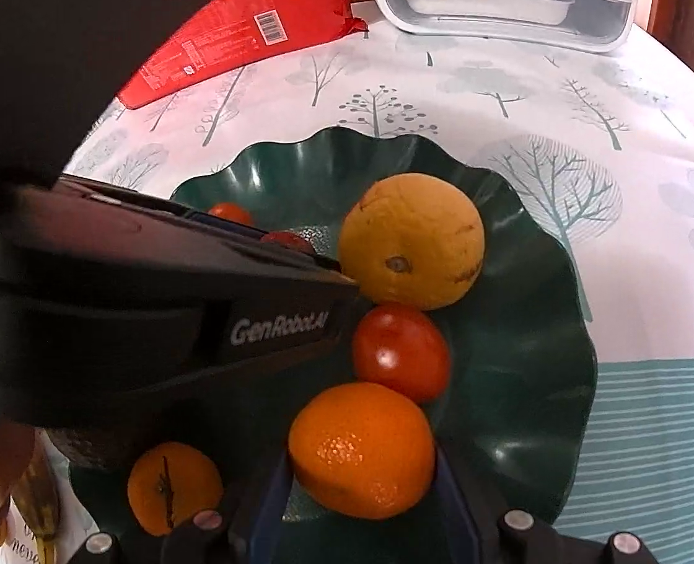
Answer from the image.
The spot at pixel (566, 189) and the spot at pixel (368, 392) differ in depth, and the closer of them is the spot at pixel (368, 392).
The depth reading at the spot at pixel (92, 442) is 4.3 inches.
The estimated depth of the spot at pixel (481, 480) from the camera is 3.3 inches.
